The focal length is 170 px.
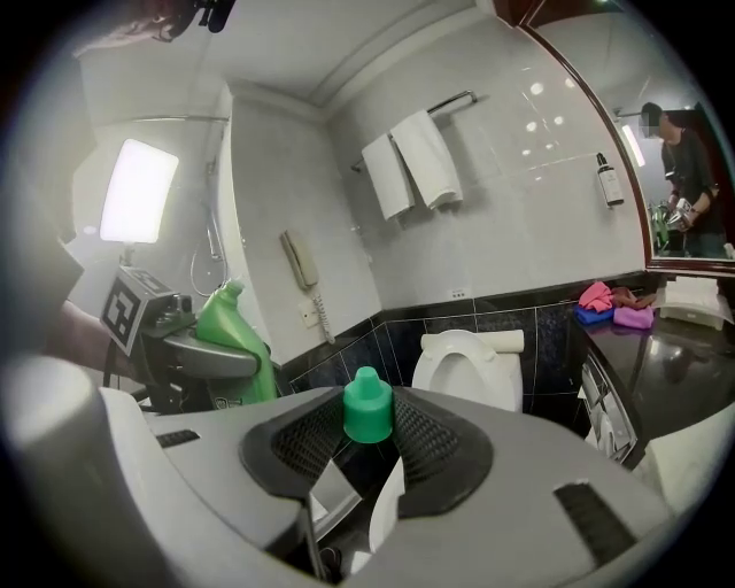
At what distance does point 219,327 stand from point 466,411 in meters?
0.225

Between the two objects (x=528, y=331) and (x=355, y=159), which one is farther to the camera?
(x=355, y=159)

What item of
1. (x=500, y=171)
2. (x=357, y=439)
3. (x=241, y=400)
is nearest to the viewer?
(x=357, y=439)

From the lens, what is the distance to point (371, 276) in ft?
2.983

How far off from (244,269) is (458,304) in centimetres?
81.9

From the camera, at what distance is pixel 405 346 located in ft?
2.958

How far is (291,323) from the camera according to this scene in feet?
1.850

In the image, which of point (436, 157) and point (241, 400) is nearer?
point (241, 400)

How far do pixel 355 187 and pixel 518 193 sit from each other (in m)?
0.734

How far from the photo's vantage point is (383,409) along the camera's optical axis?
3.78 inches

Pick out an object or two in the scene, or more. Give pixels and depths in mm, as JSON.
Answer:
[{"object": "small green plastic cap", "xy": [368, 405], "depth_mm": 96}, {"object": "green plastic toilet-cleaner bottle", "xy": [239, 323], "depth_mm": 167}]

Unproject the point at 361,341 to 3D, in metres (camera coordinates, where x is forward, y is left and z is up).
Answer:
(0.788, 0.038, -0.204)

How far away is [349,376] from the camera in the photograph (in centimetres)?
70.7

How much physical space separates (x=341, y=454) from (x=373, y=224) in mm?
1070

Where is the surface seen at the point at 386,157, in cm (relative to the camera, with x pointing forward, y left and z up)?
(59.3, -6.9, 56.9)

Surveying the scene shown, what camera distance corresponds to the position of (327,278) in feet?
2.310

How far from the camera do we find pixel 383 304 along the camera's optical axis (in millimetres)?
924

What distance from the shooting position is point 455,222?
1.945ft
